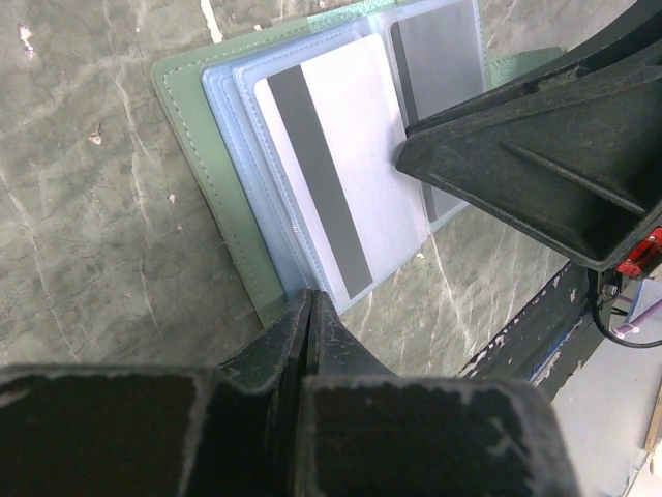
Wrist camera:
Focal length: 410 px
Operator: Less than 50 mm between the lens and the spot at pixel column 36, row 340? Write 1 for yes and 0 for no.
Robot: 0
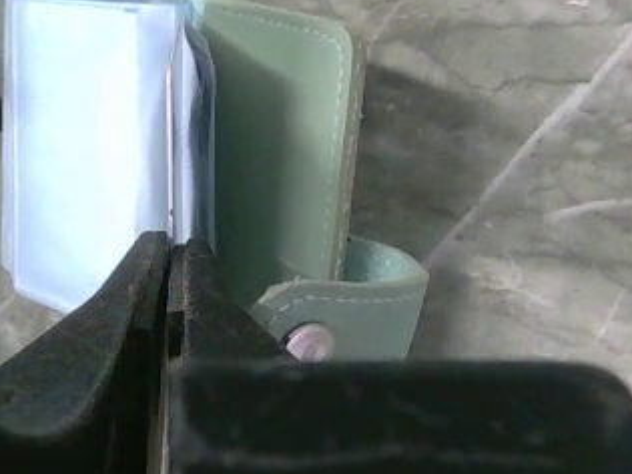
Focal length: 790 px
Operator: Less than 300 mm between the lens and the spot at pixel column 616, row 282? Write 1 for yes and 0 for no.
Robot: 1
